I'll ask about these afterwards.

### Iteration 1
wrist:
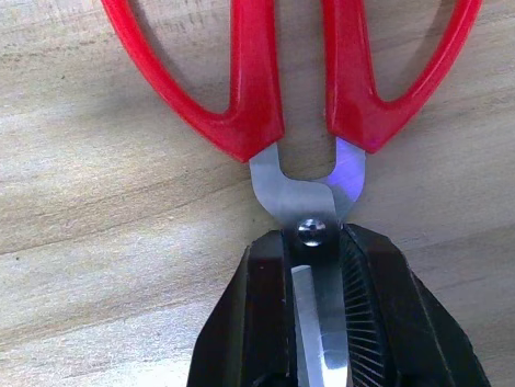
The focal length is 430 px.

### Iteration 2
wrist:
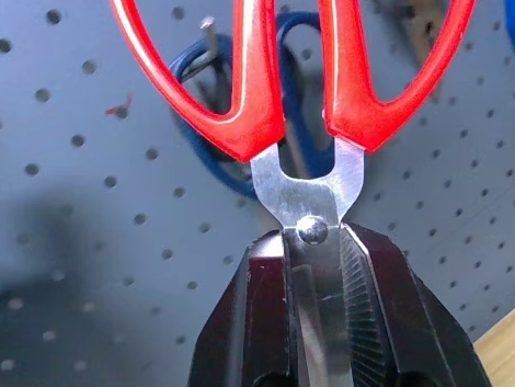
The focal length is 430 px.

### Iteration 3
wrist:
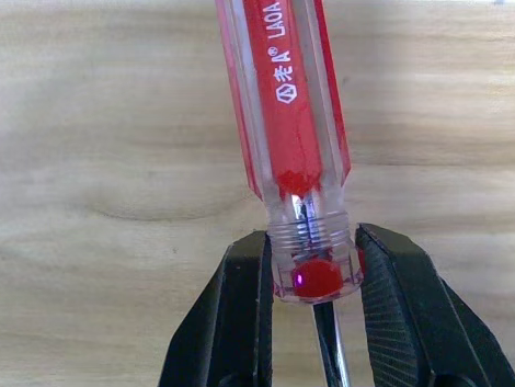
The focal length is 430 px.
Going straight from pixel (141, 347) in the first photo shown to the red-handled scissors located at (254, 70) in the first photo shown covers three inches.
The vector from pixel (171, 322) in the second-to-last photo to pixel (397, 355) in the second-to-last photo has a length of nine inches.
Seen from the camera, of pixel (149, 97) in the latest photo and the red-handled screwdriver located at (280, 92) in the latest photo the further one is pixel (149, 97) in the latest photo.
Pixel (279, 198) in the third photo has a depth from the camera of four inches.
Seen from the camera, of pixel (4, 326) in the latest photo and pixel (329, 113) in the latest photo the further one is pixel (4, 326) in the latest photo.
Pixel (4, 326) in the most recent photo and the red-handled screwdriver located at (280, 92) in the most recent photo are four inches apart.
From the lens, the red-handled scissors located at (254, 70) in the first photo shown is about four inches away.
